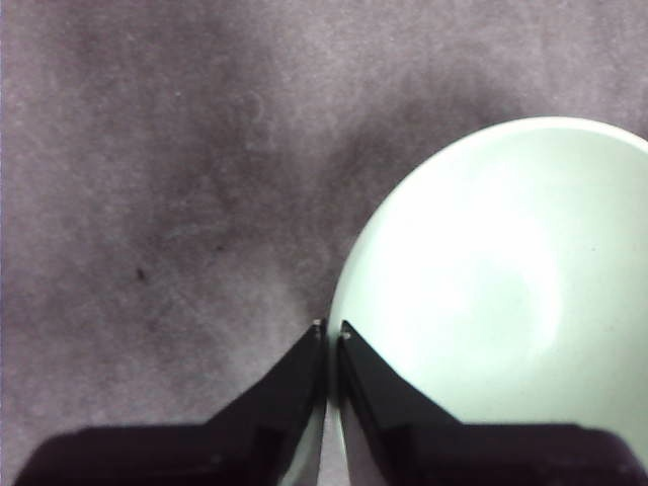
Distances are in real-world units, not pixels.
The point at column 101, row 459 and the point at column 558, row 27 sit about 24.9cm from each other.
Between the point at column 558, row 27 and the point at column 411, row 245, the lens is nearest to the point at column 411, row 245.
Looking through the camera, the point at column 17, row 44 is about 16.4cm away.
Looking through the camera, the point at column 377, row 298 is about 15.3cm away.
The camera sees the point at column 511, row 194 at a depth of 16.0cm.
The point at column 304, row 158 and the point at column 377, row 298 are 6.8cm apart.
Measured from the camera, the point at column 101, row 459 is 5.3cm away.
